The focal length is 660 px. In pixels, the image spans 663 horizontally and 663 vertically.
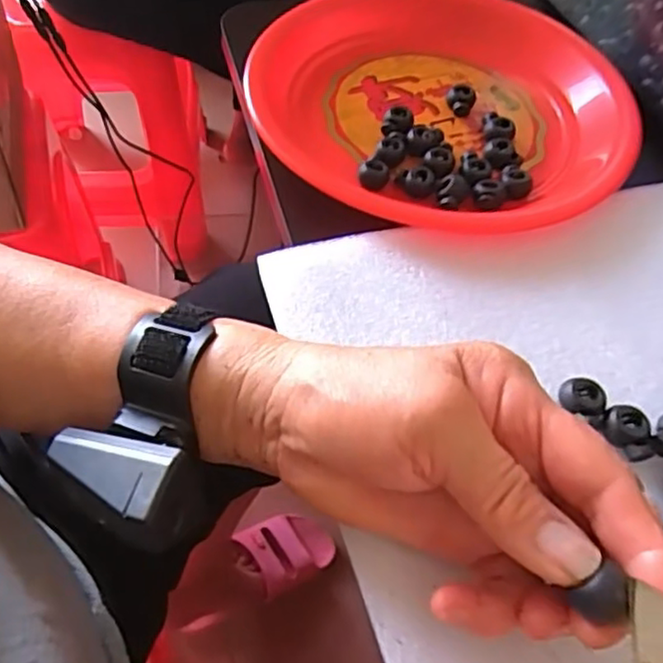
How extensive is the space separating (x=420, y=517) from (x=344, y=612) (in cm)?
76.0

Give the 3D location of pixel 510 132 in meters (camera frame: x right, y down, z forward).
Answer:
(0.106, -0.121, 0.408)

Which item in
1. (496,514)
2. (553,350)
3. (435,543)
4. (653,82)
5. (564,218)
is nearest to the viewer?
(496,514)

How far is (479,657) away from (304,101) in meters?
0.330

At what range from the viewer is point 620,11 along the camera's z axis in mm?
445

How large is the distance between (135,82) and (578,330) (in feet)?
2.692

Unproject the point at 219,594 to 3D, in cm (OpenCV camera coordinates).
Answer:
(-13.8, 31.1, 82.5)

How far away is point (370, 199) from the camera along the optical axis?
354 mm

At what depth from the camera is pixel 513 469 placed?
22.9 cm

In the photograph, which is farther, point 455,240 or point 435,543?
point 455,240

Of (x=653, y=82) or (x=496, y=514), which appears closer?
(x=496, y=514)

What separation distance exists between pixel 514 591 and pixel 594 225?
0.206 meters

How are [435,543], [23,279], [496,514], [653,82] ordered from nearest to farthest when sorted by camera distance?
[496,514]
[435,543]
[23,279]
[653,82]

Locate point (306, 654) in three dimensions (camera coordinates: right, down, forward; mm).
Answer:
(-40, 414, 927)

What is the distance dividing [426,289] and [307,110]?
0.562ft

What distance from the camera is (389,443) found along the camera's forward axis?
0.224 meters

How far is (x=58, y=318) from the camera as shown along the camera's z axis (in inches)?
11.24

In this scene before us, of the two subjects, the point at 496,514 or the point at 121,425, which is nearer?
the point at 496,514

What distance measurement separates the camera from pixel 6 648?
0.260 metres

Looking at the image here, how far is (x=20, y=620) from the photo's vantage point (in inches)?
10.80

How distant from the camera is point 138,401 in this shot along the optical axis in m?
0.274

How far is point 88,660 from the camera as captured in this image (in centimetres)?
30.3

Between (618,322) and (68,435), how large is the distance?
263mm
